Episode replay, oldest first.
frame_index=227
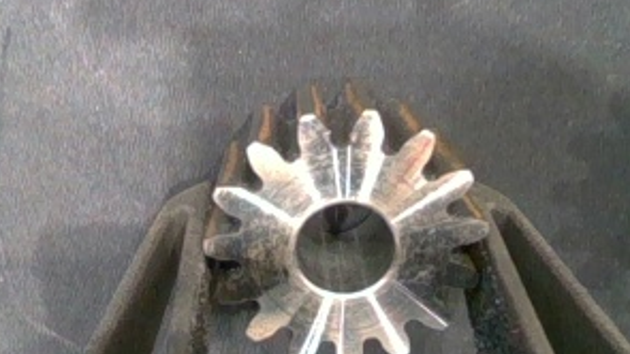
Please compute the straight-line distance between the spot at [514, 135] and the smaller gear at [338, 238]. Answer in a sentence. The real-world distance between the spot at [514, 135] and the smaller gear at [338, 238] is approximately 1.4 in.
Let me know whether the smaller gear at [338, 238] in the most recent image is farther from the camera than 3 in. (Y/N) Y
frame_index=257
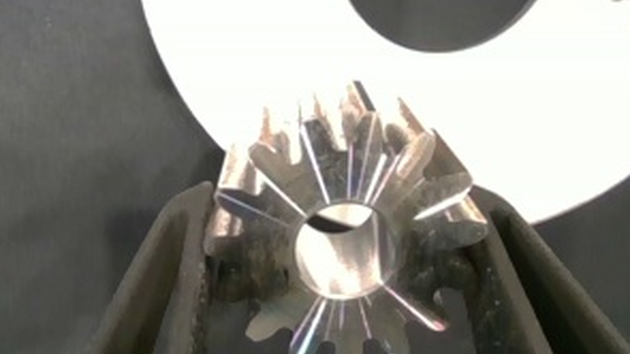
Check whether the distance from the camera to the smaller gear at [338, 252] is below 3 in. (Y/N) N
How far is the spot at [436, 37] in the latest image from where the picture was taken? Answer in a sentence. The estimated depth of the spot at [436, 37] in the latest image from the camera is 6.5 in.
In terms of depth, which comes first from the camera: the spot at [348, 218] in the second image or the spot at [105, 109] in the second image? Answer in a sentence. Between the spot at [348, 218] in the second image and the spot at [105, 109] in the second image, the one closer to the camera is the spot at [348, 218] in the second image.
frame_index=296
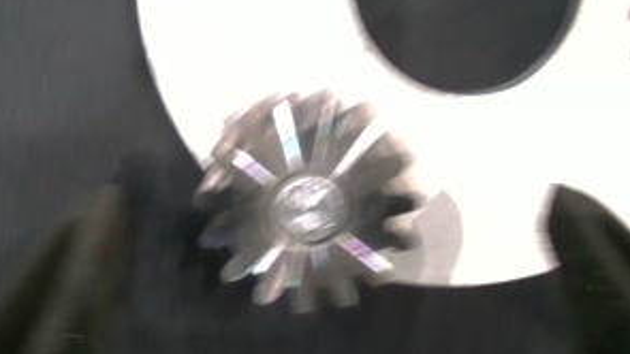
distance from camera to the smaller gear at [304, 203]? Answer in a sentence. Along the camera's viewing axis, the smaller gear at [304, 203] is 5.1 in out.
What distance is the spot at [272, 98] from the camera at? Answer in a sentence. Measured from the camera, the spot at [272, 98] is 6.1 in away.
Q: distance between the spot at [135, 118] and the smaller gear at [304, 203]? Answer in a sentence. Between the spot at [135, 118] and the smaller gear at [304, 203], the distance is 2.2 in.
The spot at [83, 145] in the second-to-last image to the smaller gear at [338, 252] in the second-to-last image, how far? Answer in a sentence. The spot at [83, 145] in the second-to-last image and the smaller gear at [338, 252] in the second-to-last image are 3.6 in apart.
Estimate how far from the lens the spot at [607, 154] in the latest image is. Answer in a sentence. The spot at [607, 154] in the latest image is at a depth of 6.2 in.
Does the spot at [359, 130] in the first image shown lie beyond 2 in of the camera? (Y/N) Y
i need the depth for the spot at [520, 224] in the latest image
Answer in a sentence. The spot at [520, 224] in the latest image appears at a camera distance of 6.3 in.
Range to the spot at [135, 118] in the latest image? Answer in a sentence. The spot at [135, 118] in the latest image has a depth from the camera of 6.4 in.
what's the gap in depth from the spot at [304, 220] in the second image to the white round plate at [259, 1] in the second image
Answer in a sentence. Subtracting the depth of the spot at [304, 220] in the second image from that of the white round plate at [259, 1] in the second image gives 2.3 in.
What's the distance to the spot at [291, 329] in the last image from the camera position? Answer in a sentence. The z-distance from the camera to the spot at [291, 329] in the last image is 6.8 in.
